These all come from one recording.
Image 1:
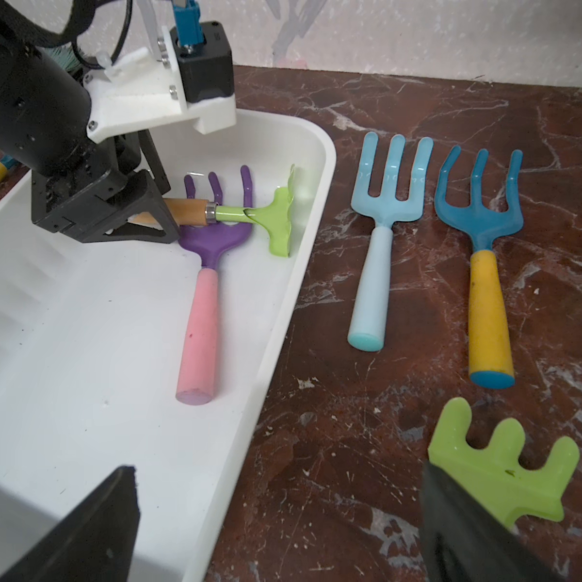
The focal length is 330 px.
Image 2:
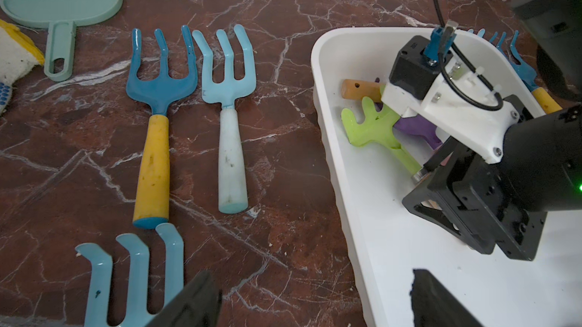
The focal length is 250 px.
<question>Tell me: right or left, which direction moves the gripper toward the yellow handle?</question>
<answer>left</answer>
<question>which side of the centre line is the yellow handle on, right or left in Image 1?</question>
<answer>right</answer>
